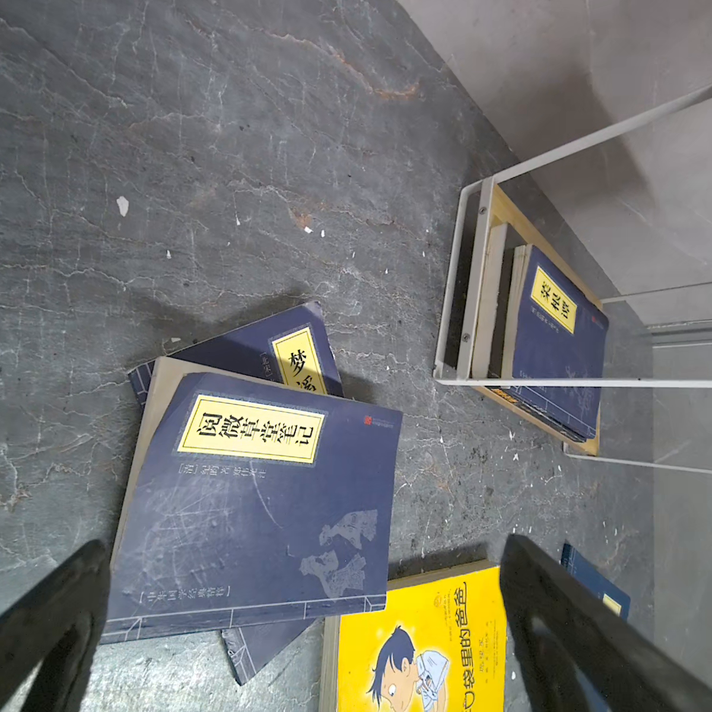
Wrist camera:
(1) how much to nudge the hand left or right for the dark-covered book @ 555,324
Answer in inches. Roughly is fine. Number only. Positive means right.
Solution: +10
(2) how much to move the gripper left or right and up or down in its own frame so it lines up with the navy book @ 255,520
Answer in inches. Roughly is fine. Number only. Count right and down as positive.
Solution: -1, +4
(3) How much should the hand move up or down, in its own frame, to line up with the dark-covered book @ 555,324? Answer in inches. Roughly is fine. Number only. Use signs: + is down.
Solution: +3
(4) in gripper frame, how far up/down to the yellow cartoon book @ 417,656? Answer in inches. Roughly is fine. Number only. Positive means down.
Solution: +10
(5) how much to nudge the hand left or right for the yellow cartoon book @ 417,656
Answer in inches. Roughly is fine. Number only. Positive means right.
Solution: +3
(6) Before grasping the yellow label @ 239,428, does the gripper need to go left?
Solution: Yep.
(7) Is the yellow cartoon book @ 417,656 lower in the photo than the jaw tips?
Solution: Yep.
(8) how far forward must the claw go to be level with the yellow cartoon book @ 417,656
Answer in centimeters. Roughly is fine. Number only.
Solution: 11
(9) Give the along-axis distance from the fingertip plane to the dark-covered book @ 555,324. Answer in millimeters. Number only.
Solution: 294
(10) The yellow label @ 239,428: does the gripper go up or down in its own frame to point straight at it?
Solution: down
